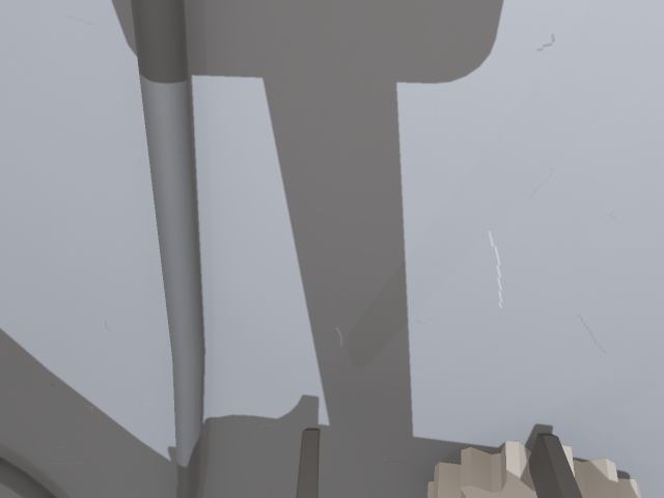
What's the depth to point (x=4, y=2)? Answer in a sentence.
It's about 7.8 cm away.
How far away does point (x=102, y=469) sit from the point where this was shot? Tell me briefly.
Close to 17.5 cm.
How far from the camera would you say point (x=513, y=52) is? Tell me briefly.
Roughly 7.1 cm from the viewpoint.
Which is nearer in depth, point (x=114, y=346) or point (x=487, y=303)? Answer in a sentence.
Point (x=487, y=303) is the nearer one.
Point (x=163, y=395) is how far from the camera? Answer in a sentence.
The depth is 14.0 cm.
Depth reading at point (x=160, y=214)? Tell me briefly.
Looks like 9.1 cm.
